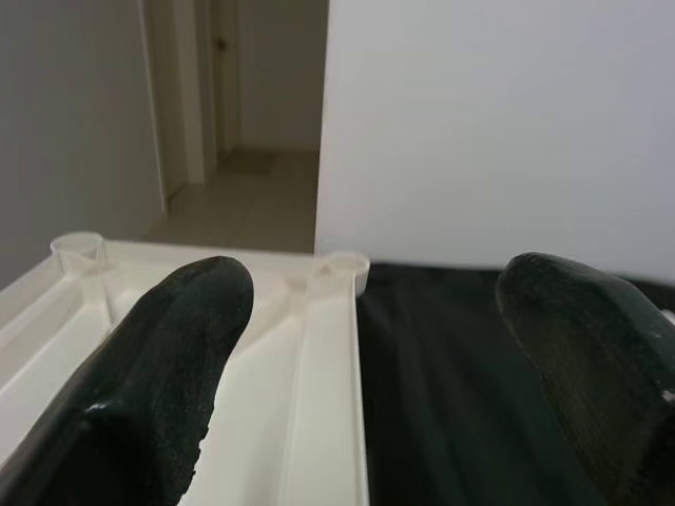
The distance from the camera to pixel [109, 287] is 44.5 centimetres.
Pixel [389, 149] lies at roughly 52.7 centimetres from the camera.
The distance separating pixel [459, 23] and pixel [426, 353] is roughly 35.6 centimetres.
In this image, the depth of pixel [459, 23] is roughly 46.8 centimetres.
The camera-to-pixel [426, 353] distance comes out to 42.1 centimetres.
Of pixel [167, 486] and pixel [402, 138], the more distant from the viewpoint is pixel [402, 138].
